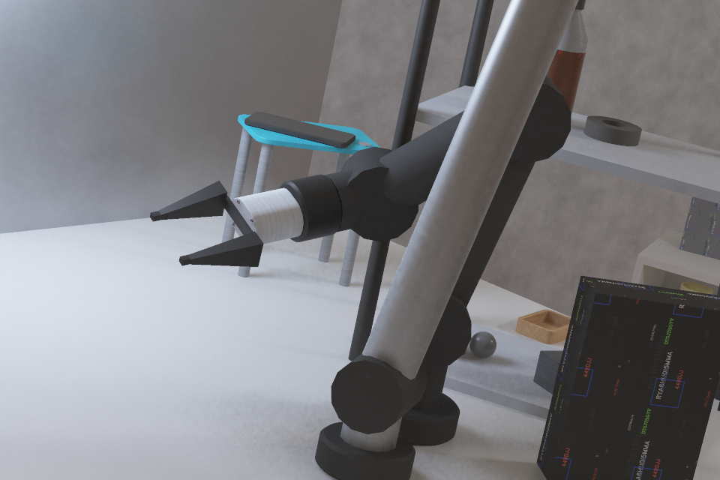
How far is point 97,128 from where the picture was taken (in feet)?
9.05

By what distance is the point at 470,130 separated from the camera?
1.98 metres

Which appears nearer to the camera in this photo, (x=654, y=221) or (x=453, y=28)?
(x=453, y=28)

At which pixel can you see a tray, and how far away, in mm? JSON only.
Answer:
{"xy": [544, 326], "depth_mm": 2754}

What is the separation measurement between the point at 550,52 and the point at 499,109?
0.251ft

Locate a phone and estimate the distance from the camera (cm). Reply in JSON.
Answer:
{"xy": [300, 130], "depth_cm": 270.3}

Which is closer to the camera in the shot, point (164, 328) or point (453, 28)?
point (164, 328)

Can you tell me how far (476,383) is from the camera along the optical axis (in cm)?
243.1

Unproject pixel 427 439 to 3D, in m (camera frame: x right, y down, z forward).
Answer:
(0.077, 0.228, 2.226)

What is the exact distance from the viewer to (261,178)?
267.2cm

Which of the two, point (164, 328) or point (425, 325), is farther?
point (164, 328)

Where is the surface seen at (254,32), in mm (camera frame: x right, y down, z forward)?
(-159, -313, 2943)

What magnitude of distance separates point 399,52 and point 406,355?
292.4cm

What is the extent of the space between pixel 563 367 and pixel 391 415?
247mm

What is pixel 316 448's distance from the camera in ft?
6.96

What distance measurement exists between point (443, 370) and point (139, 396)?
1.142 ft

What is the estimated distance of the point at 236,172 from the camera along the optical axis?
2774 millimetres

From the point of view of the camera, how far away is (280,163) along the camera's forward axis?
10.137ft

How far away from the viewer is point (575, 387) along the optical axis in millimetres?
2160
